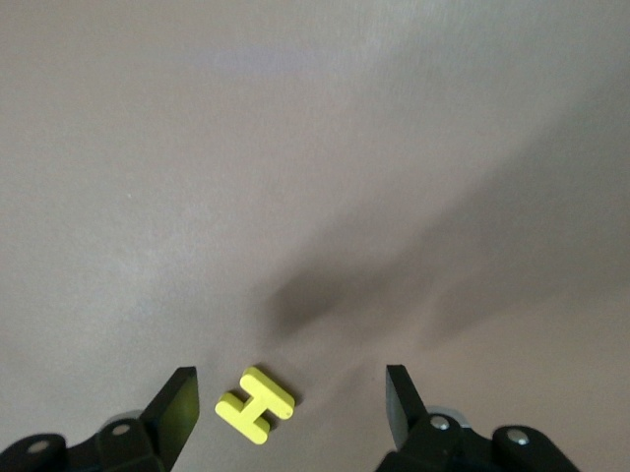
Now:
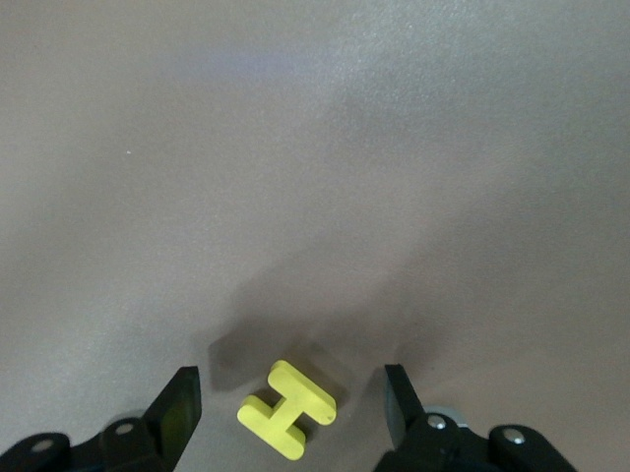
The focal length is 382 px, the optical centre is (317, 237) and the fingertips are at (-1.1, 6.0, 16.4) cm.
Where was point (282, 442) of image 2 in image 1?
[249, 431]
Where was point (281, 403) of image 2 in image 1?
[250, 401]
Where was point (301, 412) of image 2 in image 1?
[266, 408]
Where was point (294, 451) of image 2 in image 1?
[260, 438]
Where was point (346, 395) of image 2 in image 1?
[303, 396]
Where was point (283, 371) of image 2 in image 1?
[252, 376]
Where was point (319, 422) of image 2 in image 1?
[279, 416]
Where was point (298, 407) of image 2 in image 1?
[263, 404]
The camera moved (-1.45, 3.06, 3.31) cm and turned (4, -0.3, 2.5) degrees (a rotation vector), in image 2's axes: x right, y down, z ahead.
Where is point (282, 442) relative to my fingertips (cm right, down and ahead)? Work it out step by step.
Match in image 1: (249, 431)
Lens distortion: small
Without the rotation = (249, 431) rotated by (-4, 0.3, -2.5) degrees = (258, 469)
Parallax in y = 469 − 442 = 27 px
Pixels from centre = 469 − 237 = 232 px
Depth = (focal length × move down − pixels from centre × move ahead) / parallax = (382 × 3.06 − 232 × 3.31) / 27 = (1168.92 − 767.92) / 27 = 401 / 27 = 14.9 cm
Right of the camera = (x − centre x) × depth / focal length = (282 − 317) × 14.9 / 382 = -1.4 cm
Down from the camera = (y − centre y) × depth / focal length = (442 − 237) × 14.9 / 382 = 8.0 cm
From the fingertips = (right, down, depth) − fingertips = (-1.4, 8.0, 14.9) − (-1.1, 6.0, 16.4) = (-0.3, 2.0, -1.5) cm
Would closing now pinch that exact spot? no
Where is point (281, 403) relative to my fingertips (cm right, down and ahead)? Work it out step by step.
Match in image 1: (250, 401)
Lens distortion: small
Without the rotation = (250, 401) rotated by (-4, 0.3, -2.5) degrees = (258, 436)
Parallax in y = 436 − 403 = 33 px
Pixels from centre = 436 − 237 = 199 px
Depth = (focal length × move down − pixels from centre × move ahead) / parallax = (382 × 3.06 − 199 × 3.31) / 33 = (1168.92 − 658.69) / 33 = 510.23 / 33 = 15.5 cm
Right of the camera = (x − centre x) × depth / focal length = (281 − 317) × 15.5 / 382 = -1.5 cm
Down from the camera = (y − centre y) × depth / focal length = (403 − 237) × 15.5 / 382 = 6.7 cm
From the fingertips = (right, down, depth) − fingertips = (-1.5, 6.7, 15.5) − (-1.1, 6.0, 16.4) = (-0.4, 0.7, -0.9) cm
Would closing now pinch that exact spot? yes
